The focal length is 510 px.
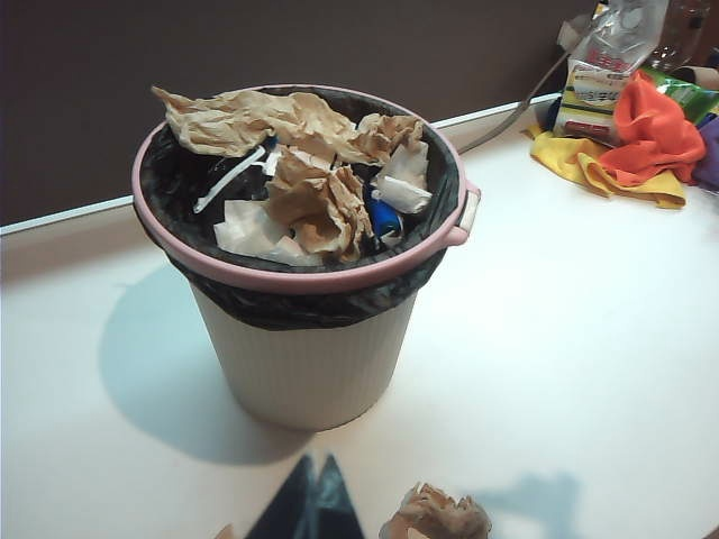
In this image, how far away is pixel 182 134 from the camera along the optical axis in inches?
15.41

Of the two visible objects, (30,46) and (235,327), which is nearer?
(235,327)

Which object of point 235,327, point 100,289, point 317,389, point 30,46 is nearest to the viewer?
point 235,327

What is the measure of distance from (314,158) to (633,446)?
0.43 m

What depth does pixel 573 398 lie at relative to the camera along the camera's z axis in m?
0.56

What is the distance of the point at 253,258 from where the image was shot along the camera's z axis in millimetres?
327

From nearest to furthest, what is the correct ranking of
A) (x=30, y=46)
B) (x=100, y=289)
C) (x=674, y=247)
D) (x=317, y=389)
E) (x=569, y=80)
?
(x=317, y=389)
(x=30, y=46)
(x=100, y=289)
(x=674, y=247)
(x=569, y=80)

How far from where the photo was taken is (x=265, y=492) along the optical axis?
0.47 meters

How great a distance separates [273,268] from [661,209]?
0.73 metres

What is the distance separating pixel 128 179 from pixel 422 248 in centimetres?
53.2

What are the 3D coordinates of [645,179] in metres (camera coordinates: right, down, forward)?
(0.455, -0.151, 0.844)

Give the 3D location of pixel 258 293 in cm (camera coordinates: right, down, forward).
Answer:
(-6.9, 1.4, 32.1)

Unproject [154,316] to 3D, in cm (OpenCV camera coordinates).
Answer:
(-25.6, 5.4, 61.1)

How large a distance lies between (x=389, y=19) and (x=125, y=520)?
0.69m

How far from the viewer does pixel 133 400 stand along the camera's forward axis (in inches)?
20.96

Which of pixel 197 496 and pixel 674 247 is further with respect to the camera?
pixel 674 247

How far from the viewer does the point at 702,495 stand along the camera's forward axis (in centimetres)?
49.5

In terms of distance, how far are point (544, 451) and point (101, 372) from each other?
1.552ft

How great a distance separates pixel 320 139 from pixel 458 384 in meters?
0.31

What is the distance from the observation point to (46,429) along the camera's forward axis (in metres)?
0.51

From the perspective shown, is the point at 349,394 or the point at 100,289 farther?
the point at 100,289

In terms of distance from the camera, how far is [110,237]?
701mm

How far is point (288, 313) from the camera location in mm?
327
